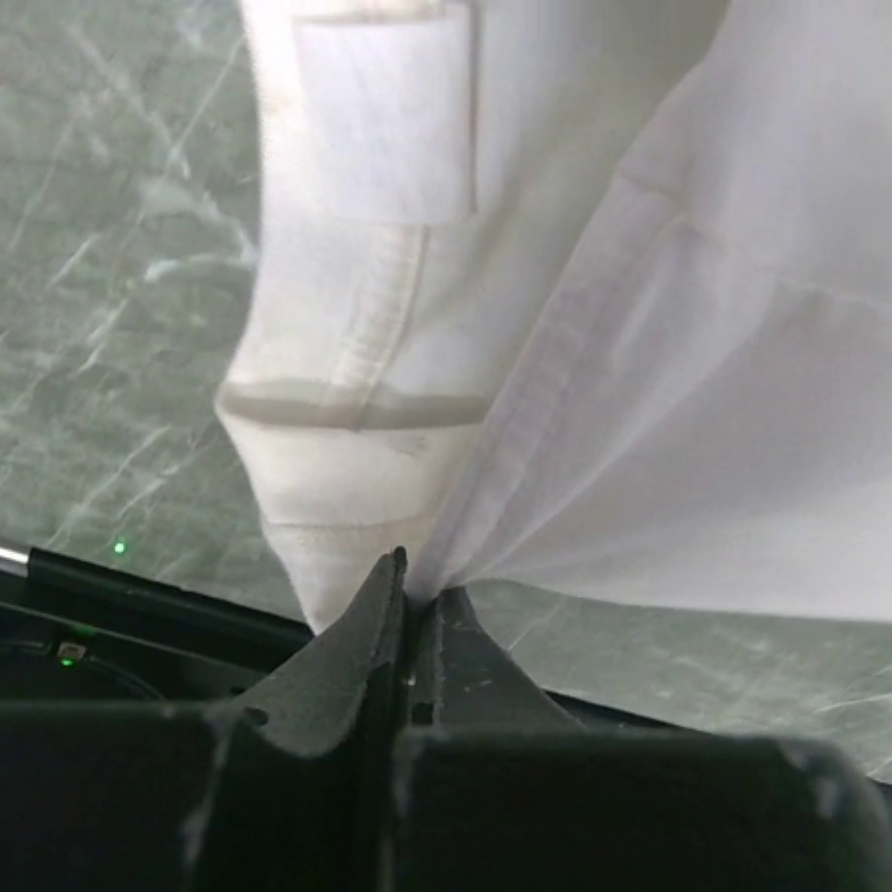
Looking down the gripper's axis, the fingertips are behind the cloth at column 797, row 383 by 0.037 m.
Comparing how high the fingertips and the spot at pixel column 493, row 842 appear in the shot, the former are higher.
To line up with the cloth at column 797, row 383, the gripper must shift right.
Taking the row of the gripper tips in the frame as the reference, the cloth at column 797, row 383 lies above it.
